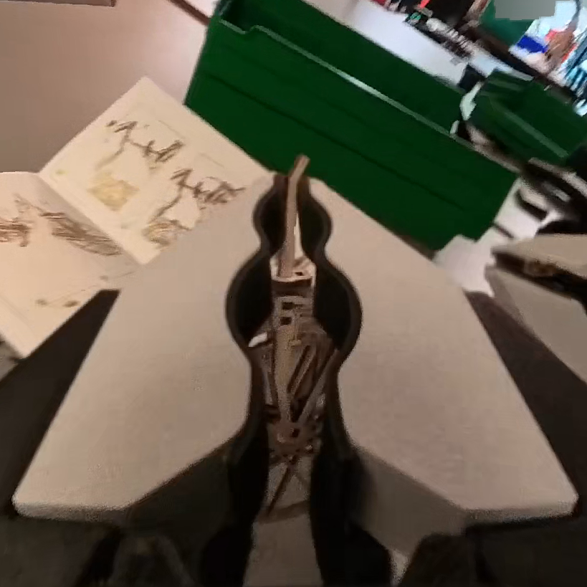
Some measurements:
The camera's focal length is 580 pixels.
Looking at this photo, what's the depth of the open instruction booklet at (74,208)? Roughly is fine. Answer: 32 centimetres.
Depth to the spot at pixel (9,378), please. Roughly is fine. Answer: 8 centimetres.
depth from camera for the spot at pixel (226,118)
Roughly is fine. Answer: 46 centimetres.
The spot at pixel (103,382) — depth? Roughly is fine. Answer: 8 centimetres.
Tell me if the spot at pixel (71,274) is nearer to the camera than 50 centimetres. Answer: Yes.
